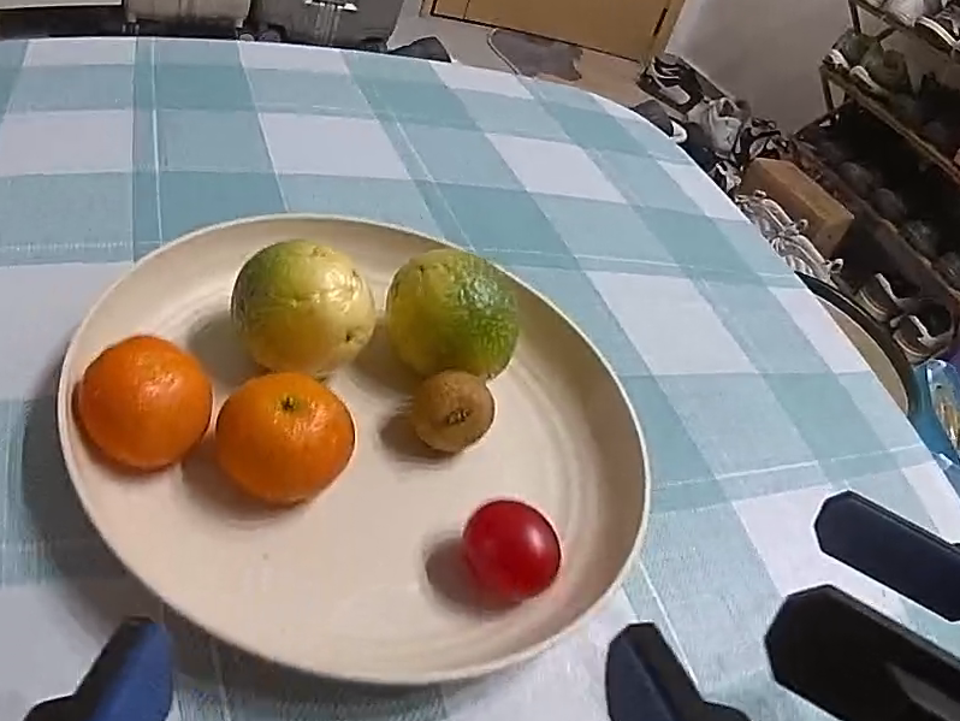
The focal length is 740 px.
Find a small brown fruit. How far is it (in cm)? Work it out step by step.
Pixel: (454, 408)
Edge pixels: (409, 432), (491, 391)
Size in the image = sqrt((491 - 409)^2 + (432 - 391)^2) = 92 px
Actual size ≈ 3.1 cm
Distance from the camera = focal length * actual size / size in the image = 740 * 3.1 / 92 = 24.9 cm
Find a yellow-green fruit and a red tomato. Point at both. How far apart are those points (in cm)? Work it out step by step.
Yellow-green fruit: at (304, 305), depth ≈ 23.2 cm
Red tomato: at (510, 550), depth ≈ 21.4 cm
Offset across the image ≈ 9.7 cm
Depth offset = 23.2 - 21.4 = 1.8 cm
Straight-line distance = sqrt(offset across the image^2 + depth offset^2) = sqrt(9.7^2 + 1.8^2) = 9.9 cm
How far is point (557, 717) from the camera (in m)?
0.21
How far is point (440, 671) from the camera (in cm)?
19.4
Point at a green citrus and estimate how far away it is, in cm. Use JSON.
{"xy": [450, 312], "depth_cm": 25.1}
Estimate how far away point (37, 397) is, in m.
0.24
